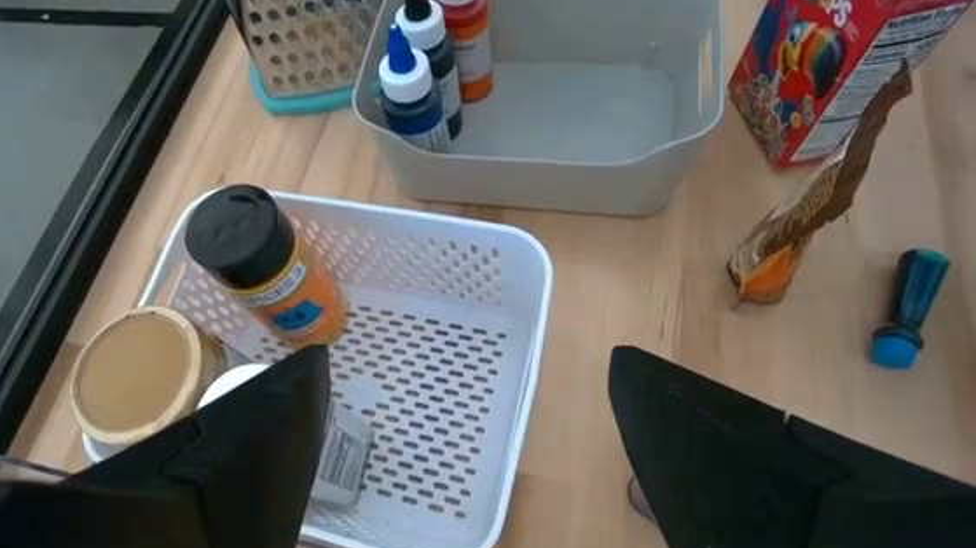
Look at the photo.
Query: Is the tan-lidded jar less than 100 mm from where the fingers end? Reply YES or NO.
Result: NO.
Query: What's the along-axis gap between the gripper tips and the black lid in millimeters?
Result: 147
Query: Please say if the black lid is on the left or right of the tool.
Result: left
